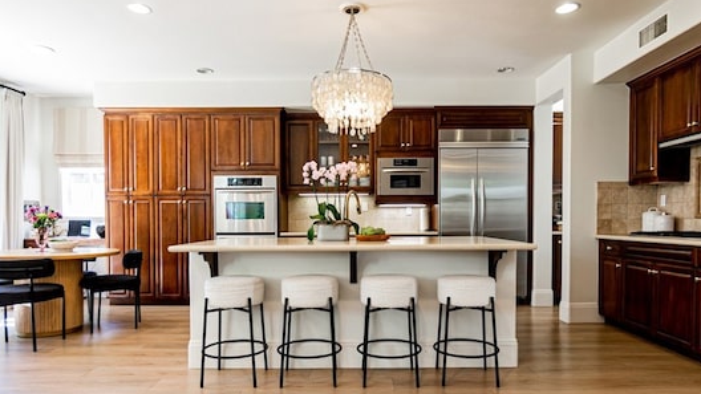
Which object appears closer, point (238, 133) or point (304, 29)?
point (304, 29)

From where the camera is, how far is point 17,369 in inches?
129

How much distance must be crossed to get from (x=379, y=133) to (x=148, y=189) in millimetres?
2790

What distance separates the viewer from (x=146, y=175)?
547 cm

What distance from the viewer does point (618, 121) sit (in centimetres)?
470

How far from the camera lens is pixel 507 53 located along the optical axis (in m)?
4.60

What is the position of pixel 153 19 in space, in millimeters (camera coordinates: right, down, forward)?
(-1509, -1360, 3571)

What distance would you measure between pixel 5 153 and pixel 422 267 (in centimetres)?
499

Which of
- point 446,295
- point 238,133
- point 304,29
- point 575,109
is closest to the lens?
point 446,295

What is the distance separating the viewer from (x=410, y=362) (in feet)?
10.8

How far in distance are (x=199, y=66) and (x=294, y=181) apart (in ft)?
5.57

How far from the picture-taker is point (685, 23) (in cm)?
332

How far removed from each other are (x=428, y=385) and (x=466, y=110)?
3487mm

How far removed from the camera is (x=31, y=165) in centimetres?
595

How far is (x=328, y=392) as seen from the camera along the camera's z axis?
116 inches

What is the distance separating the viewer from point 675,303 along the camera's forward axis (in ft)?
12.2

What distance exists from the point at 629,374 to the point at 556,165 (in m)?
3.54

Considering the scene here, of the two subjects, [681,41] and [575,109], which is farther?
[575,109]

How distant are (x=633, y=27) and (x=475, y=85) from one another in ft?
6.07

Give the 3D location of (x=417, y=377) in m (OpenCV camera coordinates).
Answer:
(0.41, 1.12, 3.02)

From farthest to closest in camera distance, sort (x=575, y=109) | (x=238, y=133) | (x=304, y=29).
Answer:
(x=238, y=133), (x=575, y=109), (x=304, y=29)

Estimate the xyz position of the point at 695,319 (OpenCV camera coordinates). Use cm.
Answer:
(242, 86, 351)

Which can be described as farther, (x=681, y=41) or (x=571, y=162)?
(x=571, y=162)
